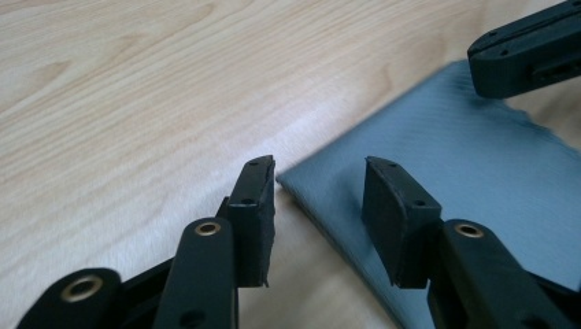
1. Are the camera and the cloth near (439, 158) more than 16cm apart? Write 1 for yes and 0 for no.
0
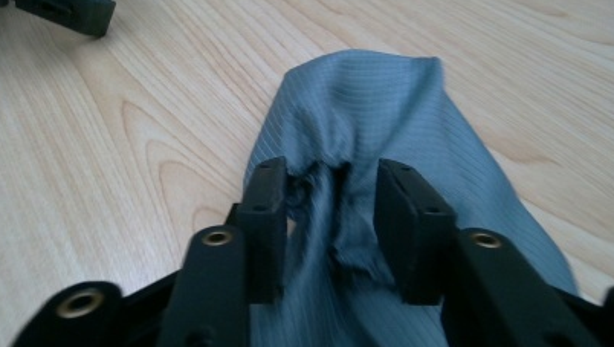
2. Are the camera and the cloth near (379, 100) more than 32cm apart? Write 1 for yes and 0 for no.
0
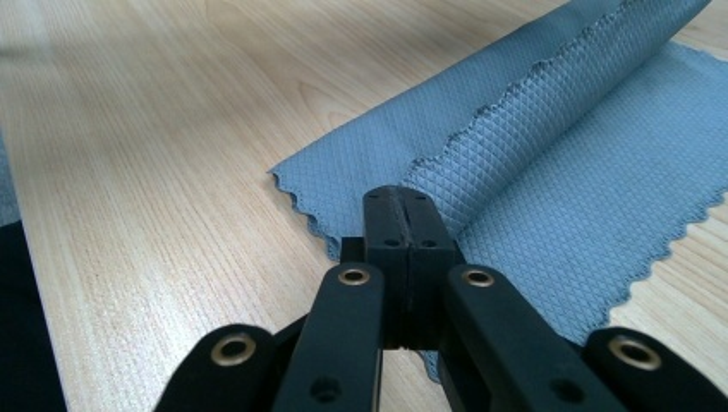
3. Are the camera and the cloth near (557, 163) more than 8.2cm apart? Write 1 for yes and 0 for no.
1
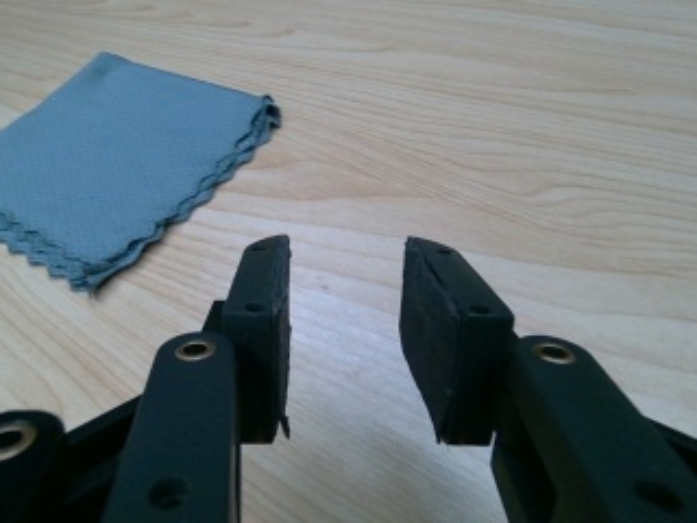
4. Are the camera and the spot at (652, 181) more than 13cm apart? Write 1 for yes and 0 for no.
1
